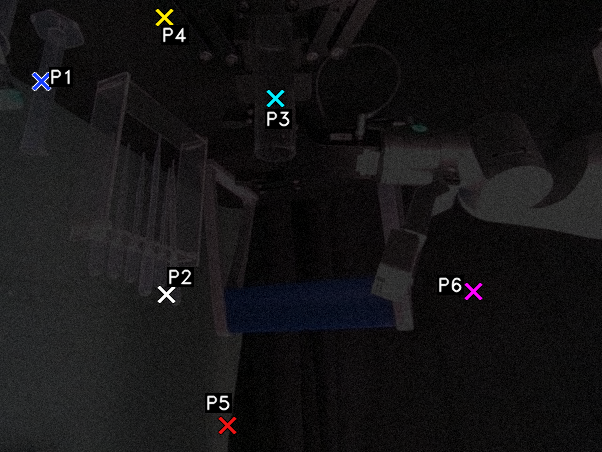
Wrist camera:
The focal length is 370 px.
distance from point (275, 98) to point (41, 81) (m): 0.290
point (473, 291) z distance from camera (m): 1.014
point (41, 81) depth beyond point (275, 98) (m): 0.179
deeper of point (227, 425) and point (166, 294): point (227, 425)
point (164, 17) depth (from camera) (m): 0.341
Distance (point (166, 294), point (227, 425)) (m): 0.520
